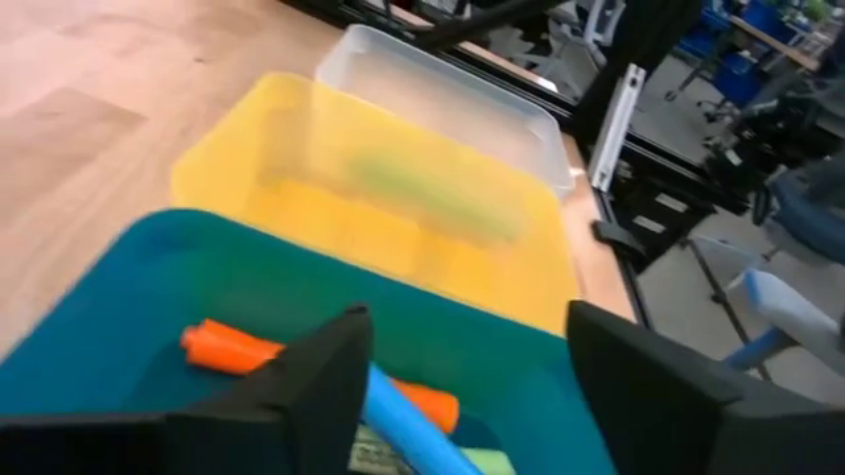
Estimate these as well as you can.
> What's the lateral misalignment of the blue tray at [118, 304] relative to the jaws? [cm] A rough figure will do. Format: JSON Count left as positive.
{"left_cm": 12}
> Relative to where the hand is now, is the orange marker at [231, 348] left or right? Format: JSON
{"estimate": "left"}
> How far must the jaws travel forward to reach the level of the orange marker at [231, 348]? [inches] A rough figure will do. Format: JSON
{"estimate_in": 2}
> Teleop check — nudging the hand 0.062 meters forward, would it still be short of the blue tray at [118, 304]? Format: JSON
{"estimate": false}
